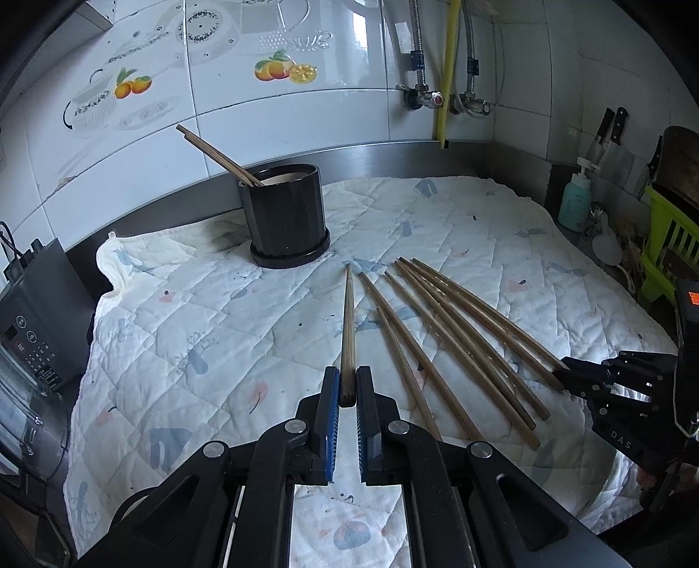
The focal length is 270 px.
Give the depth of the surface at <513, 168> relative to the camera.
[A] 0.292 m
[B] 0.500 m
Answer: [B] 0.500 m
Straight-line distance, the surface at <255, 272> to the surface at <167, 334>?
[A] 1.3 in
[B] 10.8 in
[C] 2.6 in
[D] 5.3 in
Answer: [D] 5.3 in
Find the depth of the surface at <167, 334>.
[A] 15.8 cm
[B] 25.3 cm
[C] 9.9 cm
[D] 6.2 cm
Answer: [B] 25.3 cm
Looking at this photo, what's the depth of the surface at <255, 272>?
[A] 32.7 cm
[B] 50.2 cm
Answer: [A] 32.7 cm
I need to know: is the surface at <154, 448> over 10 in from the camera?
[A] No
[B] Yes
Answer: [A] No
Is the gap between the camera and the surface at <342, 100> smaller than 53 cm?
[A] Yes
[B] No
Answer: [A] Yes
